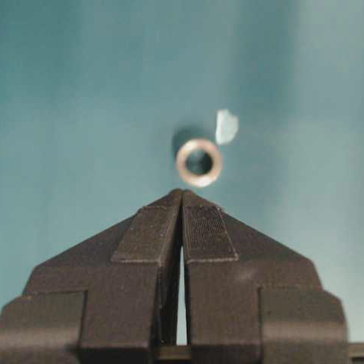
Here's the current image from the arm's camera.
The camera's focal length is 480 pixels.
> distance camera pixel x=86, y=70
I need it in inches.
Roughly 10.1 inches from the viewpoint.
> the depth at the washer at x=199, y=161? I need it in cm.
The washer at x=199, y=161 sits about 26.3 centimetres away.
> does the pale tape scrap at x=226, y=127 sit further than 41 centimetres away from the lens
no
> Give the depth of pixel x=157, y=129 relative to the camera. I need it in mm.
It's about 261 millimetres away.
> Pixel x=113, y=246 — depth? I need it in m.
Pixel x=113, y=246 sits about 0.090 metres away.
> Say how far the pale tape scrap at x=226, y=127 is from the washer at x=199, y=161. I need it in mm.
Looks like 23 millimetres.
